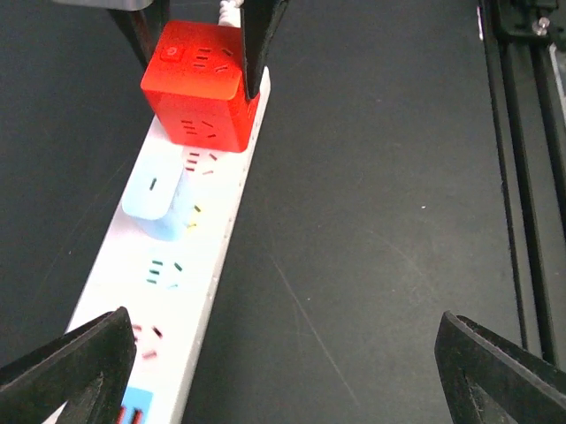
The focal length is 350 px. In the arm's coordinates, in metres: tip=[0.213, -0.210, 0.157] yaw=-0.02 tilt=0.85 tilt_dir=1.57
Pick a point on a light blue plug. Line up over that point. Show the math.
Light blue plug: pixel (157, 199)
Going straight down, the gripper lands at: (291, 351)
Gap right in the picture ≈ -0.075 m
Gap up in the picture ≈ 0.077 m
Picture right, in the arm's axes = (cos(yaw), sin(yaw)) = (cos(-0.02), sin(-0.02)) = (1.000, -0.020)
Picture up, in the arm's axes = (-sin(yaw), cos(yaw)) = (0.020, 1.000)
Move = gap right * picture right + gap up * picture up = -0.075 * (1.000, -0.020) + 0.077 * (0.020, 1.000) = (-0.073, 0.079) m
Target = tip + move = (0.213, -0.210) + (-0.073, 0.079) = (0.140, -0.131) m
Distance to move = sqrt((-0.073)^2 + 0.079^2) = 0.108 m
Lined up already (within 0.02 m)? 0.108 >= 0.02, so no
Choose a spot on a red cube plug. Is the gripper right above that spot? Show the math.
Red cube plug: pixel (193, 79)
Going straight down, the gripper lands at: (291, 351)
Gap right in the picture ≈ -0.058 m
Gap up in the picture ≈ 0.148 m
Picture right, in the arm's axes = (cos(yaw), sin(yaw)) = (cos(-0.02), sin(-0.02)) = (1.000, -0.020)
Picture up, in the arm's axes = (-sin(yaw), cos(yaw)) = (0.020, 1.000)
Move = gap right * picture right + gap up * picture up = -0.058 * (1.000, -0.020) + 0.148 * (0.020, 1.000) = (-0.055, 0.149) m
Target = tip + move = (0.213, -0.210) + (-0.055, 0.149) = (0.158, -0.061) m
Distance to move = sqrt((-0.055)^2 + 0.149^2) = 0.159 m
Lined up (within 0.02 m)? 0.159 >= 0.02, so no
